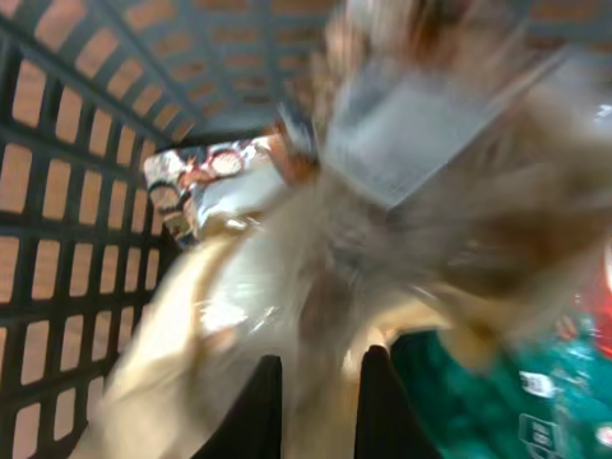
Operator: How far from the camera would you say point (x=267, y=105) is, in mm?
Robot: Around 260 millimeters
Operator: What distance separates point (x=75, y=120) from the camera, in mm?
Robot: Around 183 millimeters
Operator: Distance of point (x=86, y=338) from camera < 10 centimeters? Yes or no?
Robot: No
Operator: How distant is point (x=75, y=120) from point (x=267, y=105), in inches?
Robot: Around 4.5 inches
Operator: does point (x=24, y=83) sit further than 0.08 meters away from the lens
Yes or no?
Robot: Yes
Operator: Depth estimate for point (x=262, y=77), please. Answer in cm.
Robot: Around 23.4 centimeters
